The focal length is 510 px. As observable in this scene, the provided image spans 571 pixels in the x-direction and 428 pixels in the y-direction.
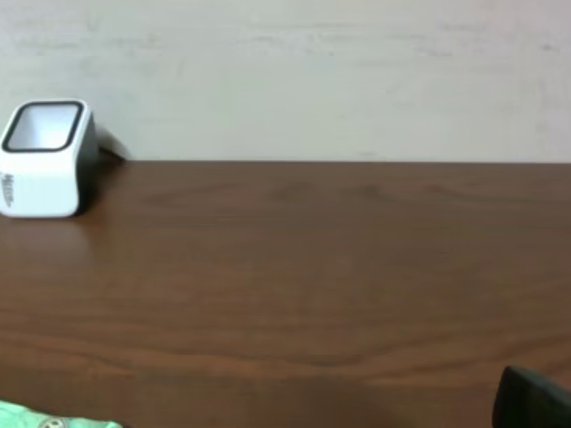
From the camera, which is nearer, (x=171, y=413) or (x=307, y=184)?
(x=171, y=413)

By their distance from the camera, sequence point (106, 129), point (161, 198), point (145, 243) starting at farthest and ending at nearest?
1. point (106, 129)
2. point (161, 198)
3. point (145, 243)

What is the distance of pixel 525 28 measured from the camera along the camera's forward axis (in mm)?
541

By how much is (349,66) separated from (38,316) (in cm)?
39.7

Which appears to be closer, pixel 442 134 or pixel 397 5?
pixel 397 5

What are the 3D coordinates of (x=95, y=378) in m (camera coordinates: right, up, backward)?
(-0.121, -0.105, -0.305)

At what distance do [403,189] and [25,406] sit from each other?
1.349 feet

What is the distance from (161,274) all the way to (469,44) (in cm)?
39.2

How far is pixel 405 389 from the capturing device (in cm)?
31.1

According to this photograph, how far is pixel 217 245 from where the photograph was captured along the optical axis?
447 mm

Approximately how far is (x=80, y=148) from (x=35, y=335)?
0.198 metres

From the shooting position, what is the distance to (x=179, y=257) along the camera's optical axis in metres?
0.428

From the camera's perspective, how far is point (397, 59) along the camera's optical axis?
553 millimetres

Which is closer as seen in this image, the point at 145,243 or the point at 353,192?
the point at 145,243

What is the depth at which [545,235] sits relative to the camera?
474mm

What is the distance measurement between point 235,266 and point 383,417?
0.176m

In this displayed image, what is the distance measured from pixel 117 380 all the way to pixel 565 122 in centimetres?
53.6

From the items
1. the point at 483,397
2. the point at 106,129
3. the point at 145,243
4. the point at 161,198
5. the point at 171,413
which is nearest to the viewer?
the point at 171,413

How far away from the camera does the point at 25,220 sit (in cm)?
47.5

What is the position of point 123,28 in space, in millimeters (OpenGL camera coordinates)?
(-175, 200, -536)

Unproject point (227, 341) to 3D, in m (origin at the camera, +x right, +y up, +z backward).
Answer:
(-0.040, -0.087, -0.340)

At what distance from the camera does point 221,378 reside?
1.023 feet

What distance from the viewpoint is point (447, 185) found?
55.6 cm
